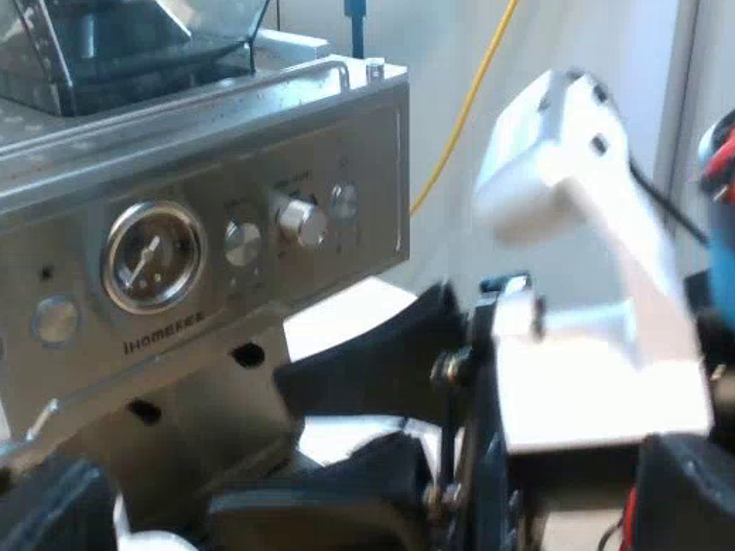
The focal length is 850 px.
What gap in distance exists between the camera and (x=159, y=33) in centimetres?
37.0

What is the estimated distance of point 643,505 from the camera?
11.7 centimetres

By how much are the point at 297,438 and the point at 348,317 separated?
27.0 centimetres

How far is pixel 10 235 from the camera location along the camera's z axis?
280 millimetres

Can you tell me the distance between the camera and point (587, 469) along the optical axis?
0.730 ft

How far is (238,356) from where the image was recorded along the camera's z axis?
17.53 inches

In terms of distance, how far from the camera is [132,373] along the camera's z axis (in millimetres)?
332

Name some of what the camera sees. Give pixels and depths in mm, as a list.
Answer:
- pressure gauge (153, 257): 327 mm
- bean hopper (110, 21): 351 mm

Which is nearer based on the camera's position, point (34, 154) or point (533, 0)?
point (34, 154)

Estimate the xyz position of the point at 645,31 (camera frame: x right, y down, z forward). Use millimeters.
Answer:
(392, -344, 1251)

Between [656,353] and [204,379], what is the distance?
0.34 meters

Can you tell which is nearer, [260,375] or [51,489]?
[51,489]

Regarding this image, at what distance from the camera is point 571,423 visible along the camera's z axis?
21.9 centimetres

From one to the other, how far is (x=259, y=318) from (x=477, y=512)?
18.7 cm

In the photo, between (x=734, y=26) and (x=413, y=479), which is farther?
(x=734, y=26)

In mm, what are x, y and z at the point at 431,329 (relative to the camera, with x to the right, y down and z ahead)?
(21, 18, 276)

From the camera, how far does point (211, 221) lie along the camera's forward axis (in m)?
0.34

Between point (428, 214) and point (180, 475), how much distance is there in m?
1.22
